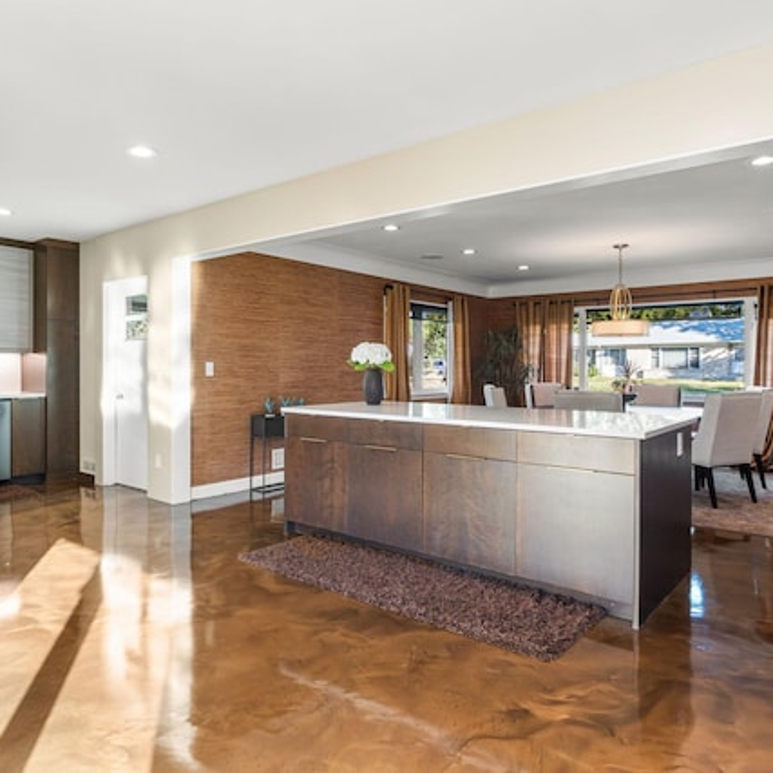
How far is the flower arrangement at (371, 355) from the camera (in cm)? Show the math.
Edge pixels: (349, 356), (393, 358)
Real size ≈ 30.4 cm
Size in the image = √((393 − 349)² + (358 − 356)²) = 44 px
Focal length ≈ 620 px
Distance = focal length × real size ÷ size in the image = 620 × 30.4 ÷ 44 = 428.4 cm
